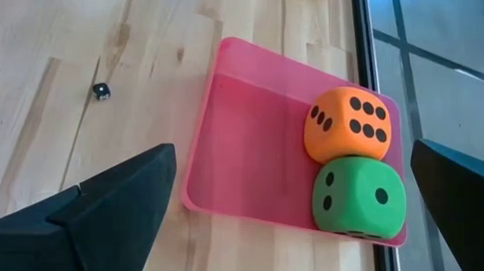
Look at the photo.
> If the green die at pixel (359, 190) were slid right in the camera's view with the gripper held still, would the two get closer?
No.
> From the camera's view, if the gripper moved a little rightward, would the space between it and the green die at pixel (359, 190) get larger or smaller?
Smaller.
> If the robot was trying to centre the orange die at pixel (348, 127), did its aim overshoot to the right?
No.
